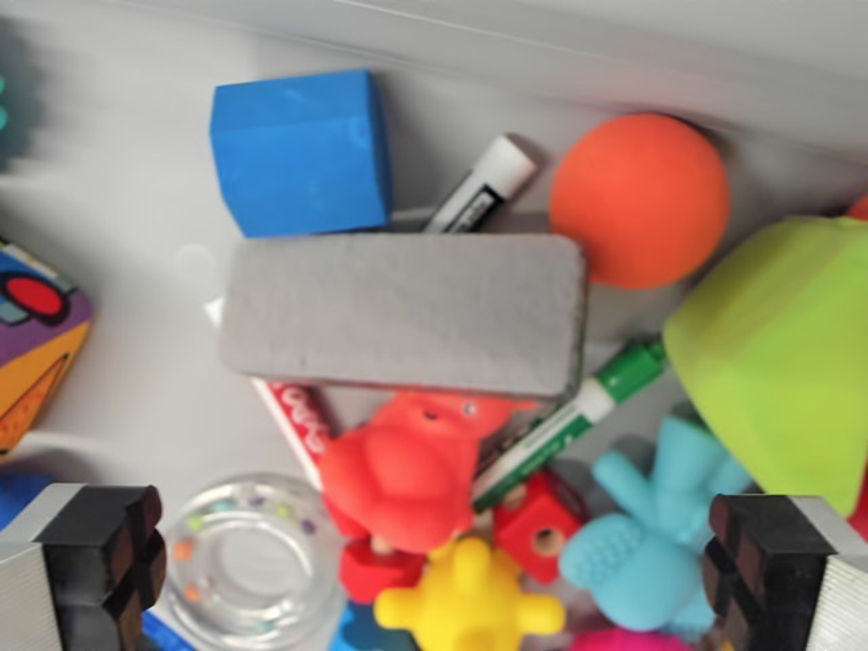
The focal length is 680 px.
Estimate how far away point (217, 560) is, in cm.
31.6
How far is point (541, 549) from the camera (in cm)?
28.4
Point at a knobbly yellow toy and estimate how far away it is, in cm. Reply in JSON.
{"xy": [468, 604], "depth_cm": 27.3}
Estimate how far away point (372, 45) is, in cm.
23.4
